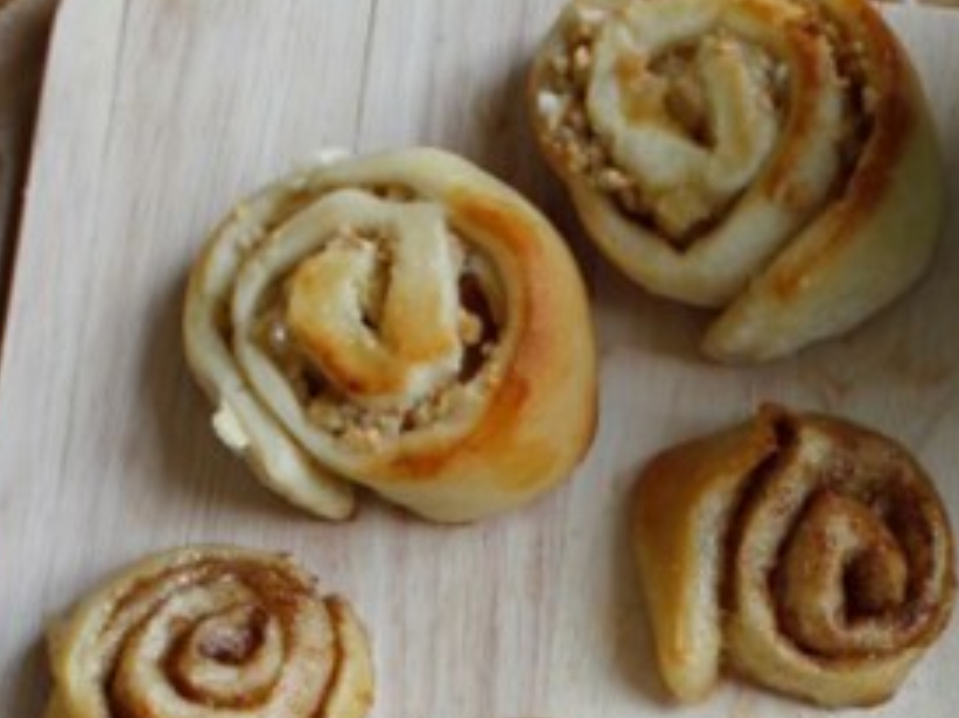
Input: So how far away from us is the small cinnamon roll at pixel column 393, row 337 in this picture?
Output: 89.2 cm
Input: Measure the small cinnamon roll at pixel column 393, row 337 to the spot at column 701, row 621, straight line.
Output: 7.9 cm
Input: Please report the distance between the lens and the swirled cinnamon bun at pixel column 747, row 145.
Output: 89.3 cm
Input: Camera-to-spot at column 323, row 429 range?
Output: 90.0 cm
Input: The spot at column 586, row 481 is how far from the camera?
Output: 92.0 cm
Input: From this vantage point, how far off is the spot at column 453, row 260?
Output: 89.6 cm
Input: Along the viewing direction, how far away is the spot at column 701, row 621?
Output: 90.0 cm
